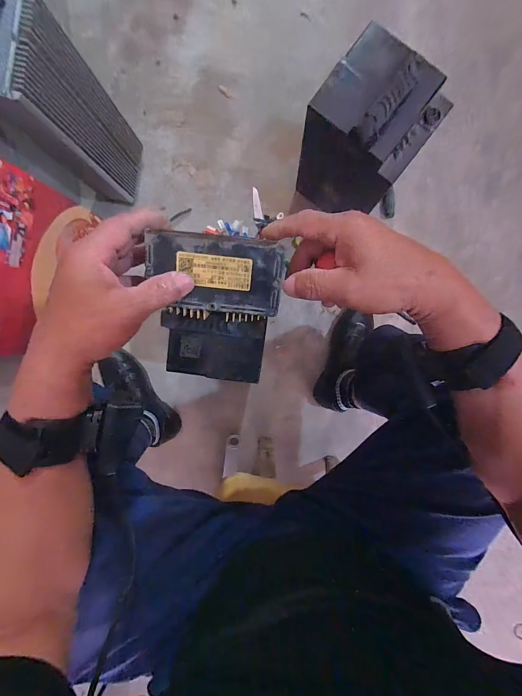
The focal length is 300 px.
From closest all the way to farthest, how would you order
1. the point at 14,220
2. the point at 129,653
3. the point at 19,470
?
the point at 19,470
the point at 129,653
the point at 14,220

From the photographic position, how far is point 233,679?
30.6cm

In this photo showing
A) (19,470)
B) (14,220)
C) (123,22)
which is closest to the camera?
(19,470)

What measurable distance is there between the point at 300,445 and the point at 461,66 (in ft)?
3.183

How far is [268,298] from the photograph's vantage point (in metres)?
0.268

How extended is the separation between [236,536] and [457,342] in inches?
14.15

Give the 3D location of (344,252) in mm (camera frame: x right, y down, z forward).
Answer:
(65, -74, 231)

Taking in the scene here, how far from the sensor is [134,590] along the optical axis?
1.042 feet

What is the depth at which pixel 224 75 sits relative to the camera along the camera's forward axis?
0.674 m

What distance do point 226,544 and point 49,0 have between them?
1075 mm

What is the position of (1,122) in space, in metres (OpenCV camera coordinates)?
(-0.412, -0.358, 0.468)

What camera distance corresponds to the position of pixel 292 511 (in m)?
0.425

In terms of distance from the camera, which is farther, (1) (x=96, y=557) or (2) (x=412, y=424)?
(2) (x=412, y=424)

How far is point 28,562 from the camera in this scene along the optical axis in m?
0.213

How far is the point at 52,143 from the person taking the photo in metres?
0.544

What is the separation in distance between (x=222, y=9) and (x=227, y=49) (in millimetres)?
75

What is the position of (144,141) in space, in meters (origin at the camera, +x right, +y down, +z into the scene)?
(-0.268, -0.478, 0.683)

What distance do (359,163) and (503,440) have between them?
45.2 centimetres

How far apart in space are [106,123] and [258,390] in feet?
2.004

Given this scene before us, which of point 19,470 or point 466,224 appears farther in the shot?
point 466,224

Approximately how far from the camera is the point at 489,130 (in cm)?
70.1

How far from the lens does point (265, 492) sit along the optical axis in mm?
548

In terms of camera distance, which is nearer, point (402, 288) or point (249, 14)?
point (402, 288)
